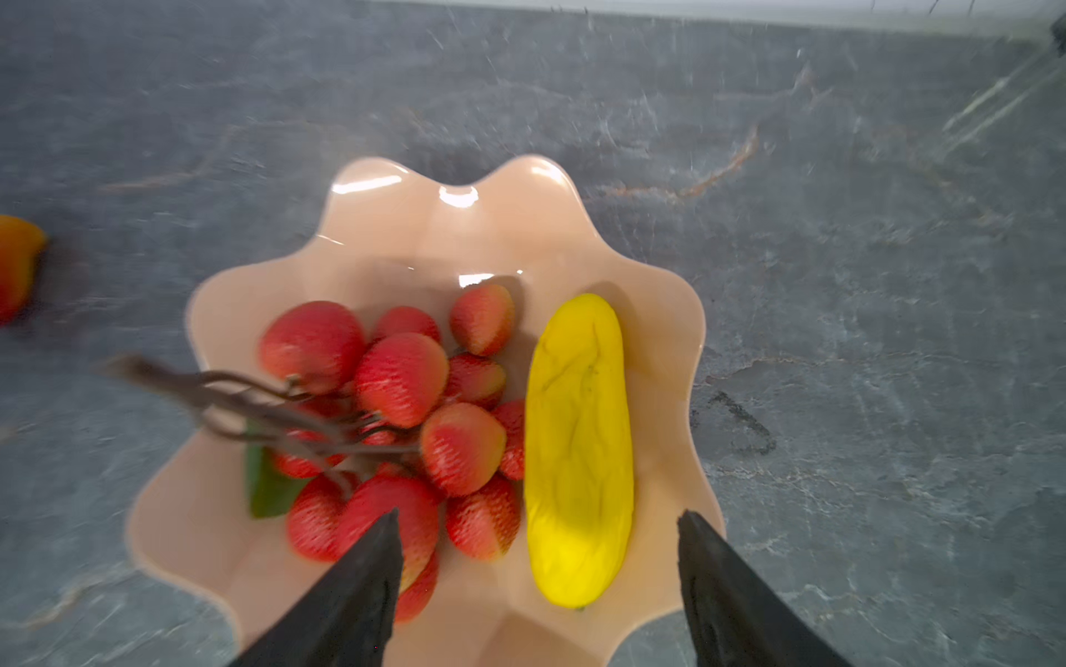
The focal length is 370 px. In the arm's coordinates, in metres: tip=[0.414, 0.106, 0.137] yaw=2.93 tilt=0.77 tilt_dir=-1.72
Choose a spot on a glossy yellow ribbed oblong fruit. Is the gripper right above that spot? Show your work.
Glossy yellow ribbed oblong fruit: pixel (576, 449)
Where the gripper would land: (542, 503)
Offset right in the image: about 0.014 m
Offset up in the image: about 0.019 m
Image right, in the arm's axes = (cos(yaw), sin(yaw)) = (cos(2.93), sin(2.93)) = (-0.978, 0.210)
Image up, in the arm's axes = (-sin(yaw), cos(yaw)) = (-0.210, -0.978)
Move = offset right * image right + offset up * image up = 0.014 * (-0.978, 0.210) + 0.019 * (-0.210, -0.978) = (-0.018, -0.016) m
Goal = tip + move = (0.414, 0.106) + (-0.018, -0.016) = (0.396, 0.090) m
Length of the move = sqrt((-0.018)^2 + (-0.016)^2) = 0.024 m
Lined up (within 0.02 m)? 0.024 >= 0.02, so no
